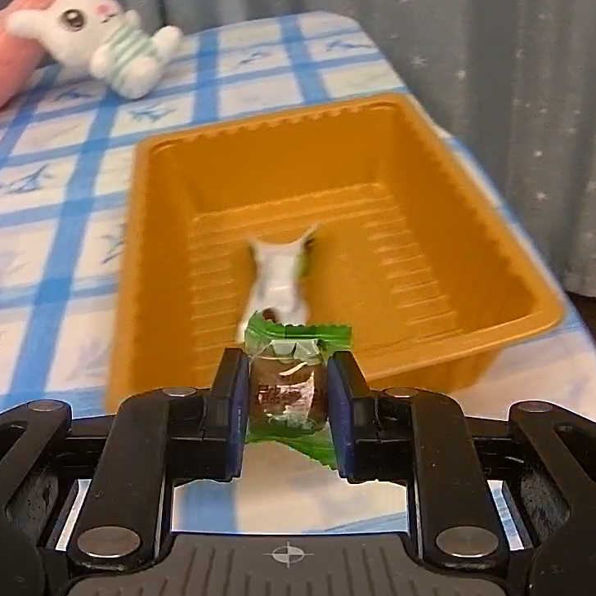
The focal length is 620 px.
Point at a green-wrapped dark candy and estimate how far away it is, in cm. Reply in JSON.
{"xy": [289, 374], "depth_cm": 13.3}
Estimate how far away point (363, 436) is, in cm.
9.4
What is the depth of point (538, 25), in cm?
104.4
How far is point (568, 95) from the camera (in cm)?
111.6
